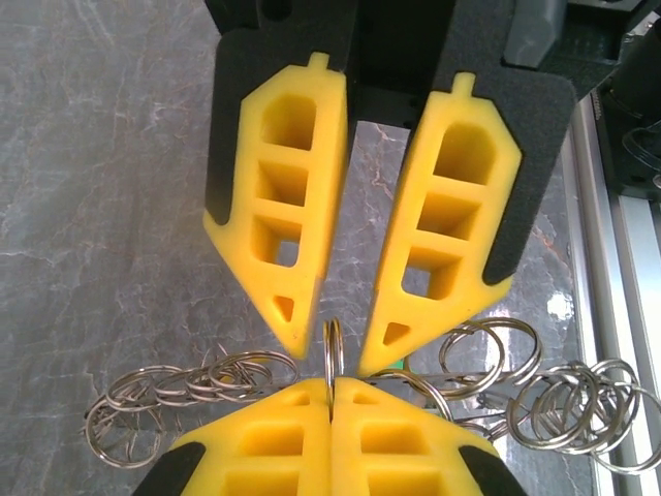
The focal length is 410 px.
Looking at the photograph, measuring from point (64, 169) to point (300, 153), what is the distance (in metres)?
0.298

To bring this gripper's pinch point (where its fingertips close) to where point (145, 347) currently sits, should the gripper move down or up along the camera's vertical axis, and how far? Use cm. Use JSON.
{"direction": "down", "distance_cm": 2.4}

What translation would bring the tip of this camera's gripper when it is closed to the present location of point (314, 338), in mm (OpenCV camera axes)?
(-8, 20, 153)

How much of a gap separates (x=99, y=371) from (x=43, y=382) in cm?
3.1

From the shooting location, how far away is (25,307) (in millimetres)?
251

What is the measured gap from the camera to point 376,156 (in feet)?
1.050

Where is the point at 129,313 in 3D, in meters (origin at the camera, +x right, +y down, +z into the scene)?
(-0.122, 0.040, 0.251)

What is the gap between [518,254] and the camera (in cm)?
8.0

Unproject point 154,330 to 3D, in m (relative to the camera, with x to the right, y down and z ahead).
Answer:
(-0.104, 0.049, 0.246)

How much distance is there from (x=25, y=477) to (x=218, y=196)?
0.220 m

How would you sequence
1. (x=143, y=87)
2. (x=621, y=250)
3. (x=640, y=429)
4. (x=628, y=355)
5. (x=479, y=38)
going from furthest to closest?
(x=143, y=87)
(x=621, y=250)
(x=628, y=355)
(x=640, y=429)
(x=479, y=38)

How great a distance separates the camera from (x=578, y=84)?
9.9 cm

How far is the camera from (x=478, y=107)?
2.94 inches

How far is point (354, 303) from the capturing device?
259mm

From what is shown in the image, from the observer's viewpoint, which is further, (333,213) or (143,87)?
(143,87)

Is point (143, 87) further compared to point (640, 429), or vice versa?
point (143, 87)

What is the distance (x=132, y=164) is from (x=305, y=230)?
0.898ft

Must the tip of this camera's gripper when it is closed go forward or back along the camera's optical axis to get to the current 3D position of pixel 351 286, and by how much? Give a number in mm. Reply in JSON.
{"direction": "forward", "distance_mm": 171}

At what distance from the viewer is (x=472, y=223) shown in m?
0.081

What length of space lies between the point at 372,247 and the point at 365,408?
20.8cm

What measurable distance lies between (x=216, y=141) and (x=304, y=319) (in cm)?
4.1

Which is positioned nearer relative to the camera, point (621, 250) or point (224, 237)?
point (224, 237)

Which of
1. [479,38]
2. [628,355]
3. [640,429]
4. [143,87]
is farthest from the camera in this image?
[143,87]

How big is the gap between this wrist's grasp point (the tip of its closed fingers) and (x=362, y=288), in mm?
172

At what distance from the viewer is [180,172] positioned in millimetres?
307

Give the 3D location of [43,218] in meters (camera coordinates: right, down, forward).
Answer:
(-0.198, -0.021, 0.283)

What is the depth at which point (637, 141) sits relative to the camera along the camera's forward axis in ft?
1.046
